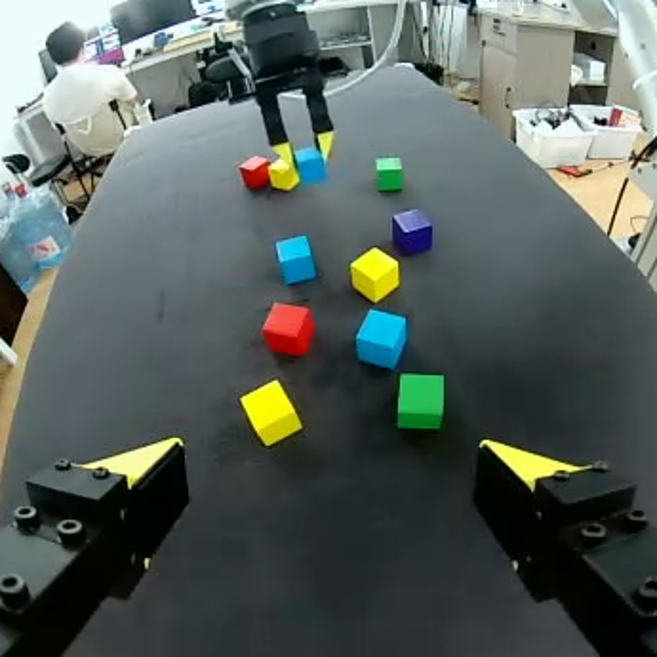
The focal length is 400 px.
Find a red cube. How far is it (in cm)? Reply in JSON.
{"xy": [292, 324], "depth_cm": 31.6}
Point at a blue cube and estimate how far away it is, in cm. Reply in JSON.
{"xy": [383, 330], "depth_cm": 30.0}
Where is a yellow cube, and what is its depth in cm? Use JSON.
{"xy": [275, 419], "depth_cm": 26.2}
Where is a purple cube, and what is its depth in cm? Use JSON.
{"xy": [410, 225], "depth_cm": 37.6}
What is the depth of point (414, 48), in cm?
257.9
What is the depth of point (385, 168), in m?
0.453
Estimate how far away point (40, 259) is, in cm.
179.4
